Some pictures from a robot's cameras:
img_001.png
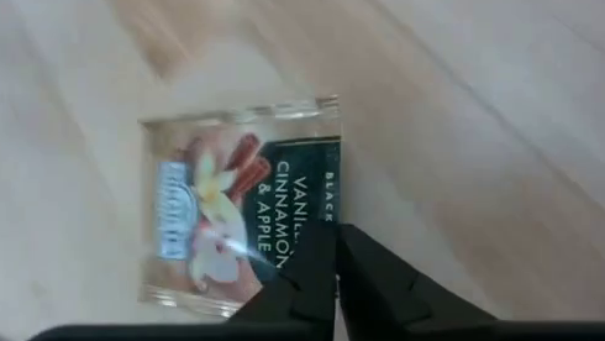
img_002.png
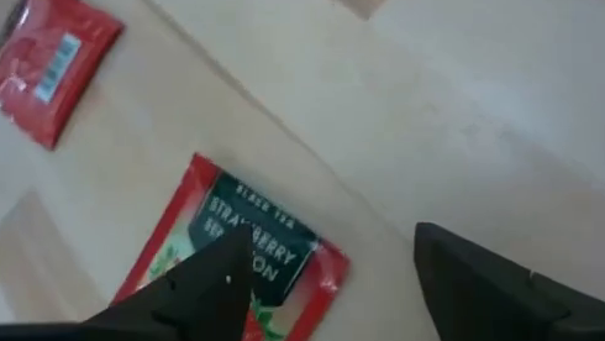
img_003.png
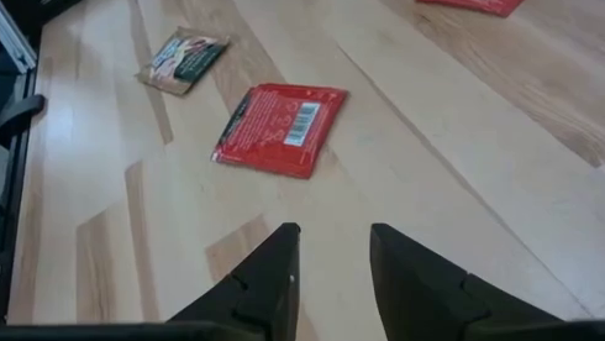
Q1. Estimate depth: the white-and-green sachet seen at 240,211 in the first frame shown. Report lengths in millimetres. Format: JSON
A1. {"result_mm": 124}

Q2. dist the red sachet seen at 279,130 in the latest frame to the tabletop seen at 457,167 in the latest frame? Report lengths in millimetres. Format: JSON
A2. {"result_mm": 104}

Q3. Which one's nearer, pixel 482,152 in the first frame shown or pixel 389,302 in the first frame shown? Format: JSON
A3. {"result": "pixel 389,302 in the first frame shown"}

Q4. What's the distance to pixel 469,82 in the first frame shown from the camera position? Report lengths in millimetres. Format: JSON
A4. {"result_mm": 114}

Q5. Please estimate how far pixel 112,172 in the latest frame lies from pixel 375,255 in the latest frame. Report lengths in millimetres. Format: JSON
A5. {"result_mm": 250}

